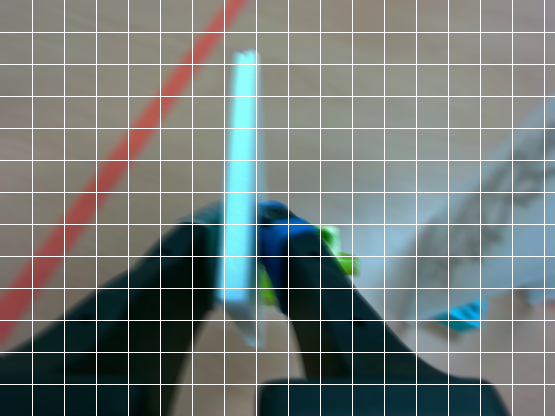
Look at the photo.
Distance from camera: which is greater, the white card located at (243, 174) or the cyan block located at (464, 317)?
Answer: The cyan block.
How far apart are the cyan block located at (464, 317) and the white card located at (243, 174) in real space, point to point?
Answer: 17.5 cm.
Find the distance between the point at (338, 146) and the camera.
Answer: 28.6 cm.
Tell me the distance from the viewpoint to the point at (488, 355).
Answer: 21.0 cm.
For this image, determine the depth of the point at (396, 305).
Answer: 22.4 cm.
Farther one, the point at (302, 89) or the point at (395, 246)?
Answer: The point at (302, 89).
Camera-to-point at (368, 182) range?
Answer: 27.0 cm.
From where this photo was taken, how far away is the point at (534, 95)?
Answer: 32.3 cm.
